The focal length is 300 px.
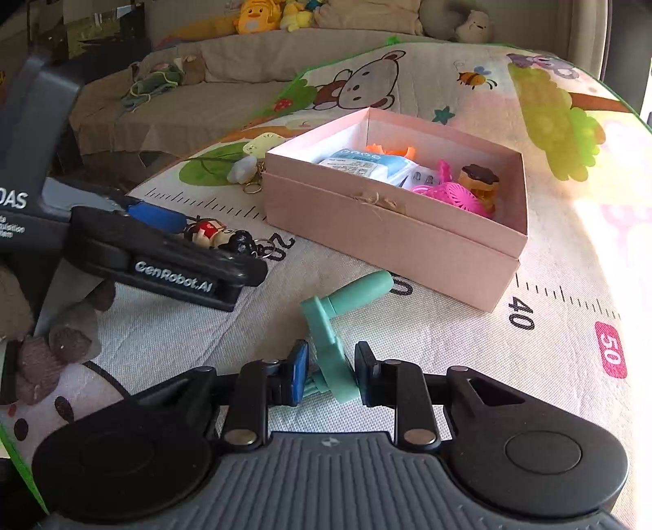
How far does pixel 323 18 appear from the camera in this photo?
3.109 feet

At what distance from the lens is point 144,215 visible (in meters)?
0.20

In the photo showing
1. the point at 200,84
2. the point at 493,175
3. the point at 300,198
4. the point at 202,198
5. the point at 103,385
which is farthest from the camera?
the point at 200,84

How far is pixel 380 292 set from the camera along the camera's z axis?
0.536ft

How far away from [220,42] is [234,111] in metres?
0.88

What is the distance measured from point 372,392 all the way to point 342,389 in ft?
0.08

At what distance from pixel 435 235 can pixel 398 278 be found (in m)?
0.05

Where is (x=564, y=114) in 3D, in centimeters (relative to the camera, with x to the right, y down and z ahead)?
(38.8, -26.6, 33.8)

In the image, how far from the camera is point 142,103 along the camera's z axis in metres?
1.08

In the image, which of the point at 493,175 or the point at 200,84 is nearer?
the point at 493,175

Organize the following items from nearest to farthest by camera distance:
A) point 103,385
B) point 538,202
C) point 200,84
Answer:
point 103,385, point 538,202, point 200,84

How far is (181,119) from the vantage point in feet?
2.82

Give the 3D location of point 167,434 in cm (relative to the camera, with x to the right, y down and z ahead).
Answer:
(-3.4, 3.4, 5.1)

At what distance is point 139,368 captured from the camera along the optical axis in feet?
0.51

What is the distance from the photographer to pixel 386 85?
584mm

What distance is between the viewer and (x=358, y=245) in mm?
220

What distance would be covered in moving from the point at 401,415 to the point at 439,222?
14.0cm

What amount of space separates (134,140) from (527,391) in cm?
146.0

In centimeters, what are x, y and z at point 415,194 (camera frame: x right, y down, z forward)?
(5.1, -4.9, 17.4)

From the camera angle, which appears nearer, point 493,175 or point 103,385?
point 103,385

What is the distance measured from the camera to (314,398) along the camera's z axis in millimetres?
154

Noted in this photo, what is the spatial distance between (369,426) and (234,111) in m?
0.93

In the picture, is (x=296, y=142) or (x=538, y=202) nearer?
(x=296, y=142)
